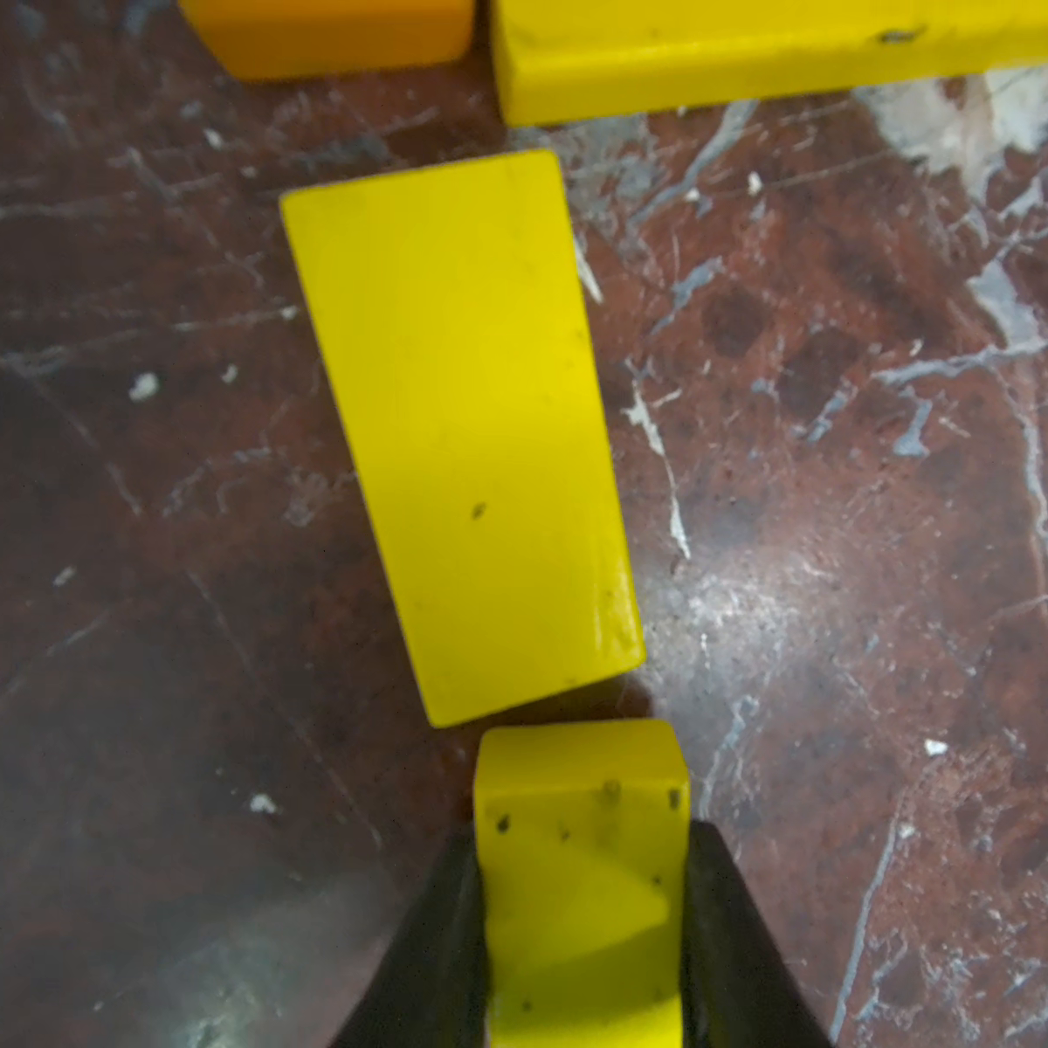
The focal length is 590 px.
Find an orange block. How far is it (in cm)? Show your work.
Position in the image: (267, 37)
Endpoints: (203, 40), (470, 40)
Size in the image = 470 - 203 = 267 px
Actual size ~ 2.7 cm
Depth = focal length * actual size / size in the image = 590 * 2.7 / 267 = 6.0 cm
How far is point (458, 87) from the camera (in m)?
0.073
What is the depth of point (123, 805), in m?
0.085
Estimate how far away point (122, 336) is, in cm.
7.2
